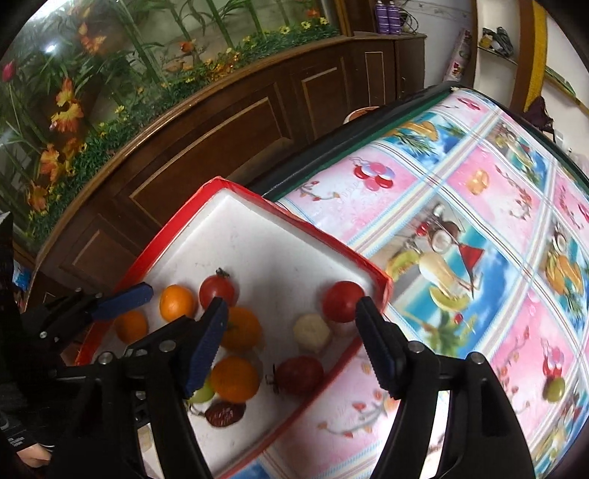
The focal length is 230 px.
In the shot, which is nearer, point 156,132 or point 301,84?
point 156,132

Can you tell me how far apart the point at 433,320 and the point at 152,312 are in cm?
26.5

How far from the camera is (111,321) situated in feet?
0.61

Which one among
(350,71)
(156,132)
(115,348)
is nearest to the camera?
(115,348)

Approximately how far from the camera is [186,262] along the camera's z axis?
0.721ft

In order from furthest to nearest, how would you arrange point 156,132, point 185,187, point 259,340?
point 185,187
point 156,132
point 259,340

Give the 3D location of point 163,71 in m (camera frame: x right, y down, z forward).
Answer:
(-0.467, -0.610, 0.558)

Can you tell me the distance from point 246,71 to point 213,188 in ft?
2.41

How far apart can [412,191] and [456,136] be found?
0.470 ft

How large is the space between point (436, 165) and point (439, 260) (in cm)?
12.1

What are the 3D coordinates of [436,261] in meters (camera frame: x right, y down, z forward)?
(0.126, 0.019, 0.176)

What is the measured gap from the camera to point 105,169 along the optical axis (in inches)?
22.20

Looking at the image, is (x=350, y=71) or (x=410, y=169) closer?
(x=410, y=169)

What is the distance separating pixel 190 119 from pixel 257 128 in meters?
0.30

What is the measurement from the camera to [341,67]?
915 millimetres

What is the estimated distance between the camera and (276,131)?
37.88 inches

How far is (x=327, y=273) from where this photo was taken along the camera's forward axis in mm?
188

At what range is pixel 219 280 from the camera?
0.563 feet

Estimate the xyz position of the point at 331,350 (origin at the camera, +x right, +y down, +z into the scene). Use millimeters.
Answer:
(27, 81, 153)

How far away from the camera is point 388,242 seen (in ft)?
0.64

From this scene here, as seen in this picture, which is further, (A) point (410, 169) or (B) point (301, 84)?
(B) point (301, 84)

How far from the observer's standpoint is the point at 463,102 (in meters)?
0.27

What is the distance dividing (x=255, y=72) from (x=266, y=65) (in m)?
0.06
